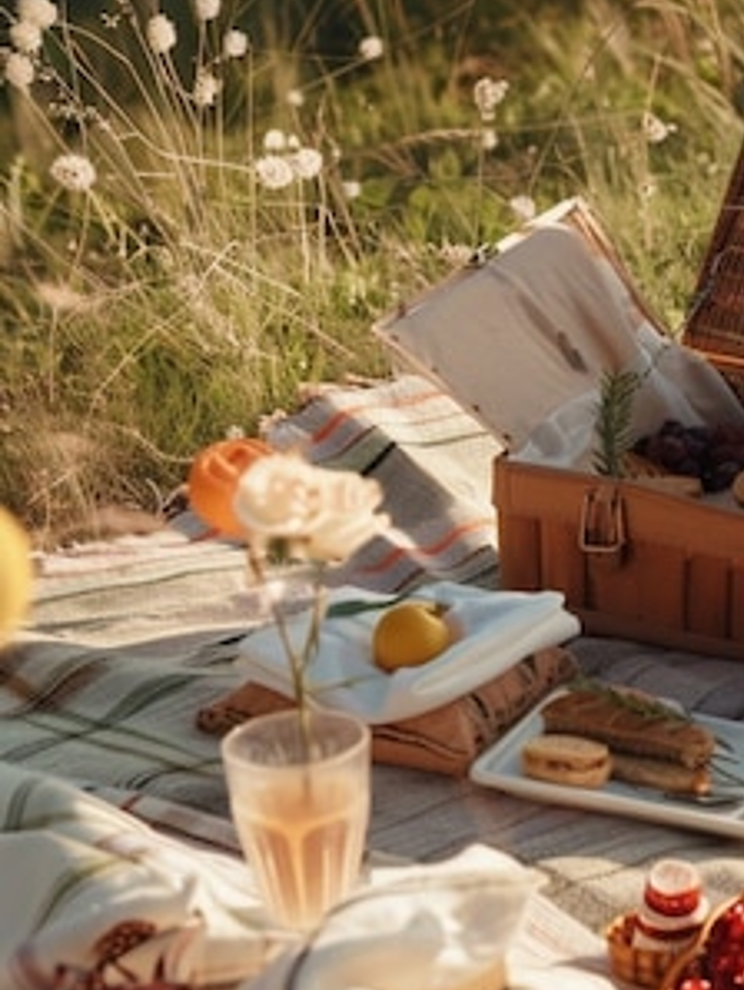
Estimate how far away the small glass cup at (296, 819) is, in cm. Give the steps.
Edge pixels: (296, 710), (296, 931)
Actual span ~ 21.1 cm
Span in the image = 931 - 710 = 221 px
Focal length ~ 2660 px
Depth = focal length * actual span / span in the image = 2660 * 21.1 / 221 = 254.0 cm
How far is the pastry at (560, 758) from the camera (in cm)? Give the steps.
Edge pixels: (520, 751), (612, 769)
Actual span ~ 11.3 cm
Span in the image = sqrt((612 - 520)**2 + (769 - 751)**2) = 94 px
Depth = focal length * actual span / span in the image = 2660 * 11.3 / 94 = 319.8 cm
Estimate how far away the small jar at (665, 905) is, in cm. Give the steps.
Edge pixels: (669, 859), (669, 951)
Actual span ~ 9.6 cm
Span in the image = 951 - 859 = 92 px
Depth = focal length * actual span / span in the image = 2660 * 9.6 / 92 = 277.6 cm
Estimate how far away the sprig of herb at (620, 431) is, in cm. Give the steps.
Edge pixels: (621, 369), (609, 477)
Actual span ~ 15.7 cm
Span in the image = sqrt((621 - 609)**2 + (477 - 369)**2) = 109 px
Depth = focal length * actual span / span in the image = 2660 * 15.7 / 109 = 383.1 cm
